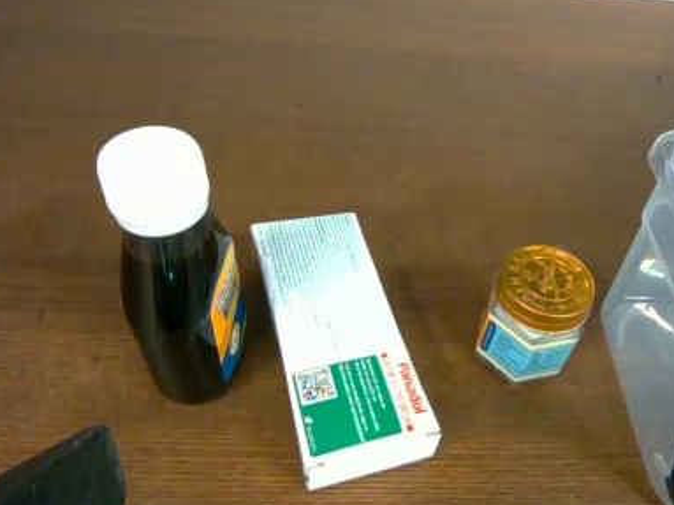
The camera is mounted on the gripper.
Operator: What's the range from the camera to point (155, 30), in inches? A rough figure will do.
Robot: 18
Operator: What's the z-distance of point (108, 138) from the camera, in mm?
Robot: 364
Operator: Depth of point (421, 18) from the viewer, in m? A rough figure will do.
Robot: 0.50
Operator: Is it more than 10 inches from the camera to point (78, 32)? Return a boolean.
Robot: true
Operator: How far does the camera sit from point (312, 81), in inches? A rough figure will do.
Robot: 16
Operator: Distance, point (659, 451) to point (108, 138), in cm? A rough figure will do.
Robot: 34
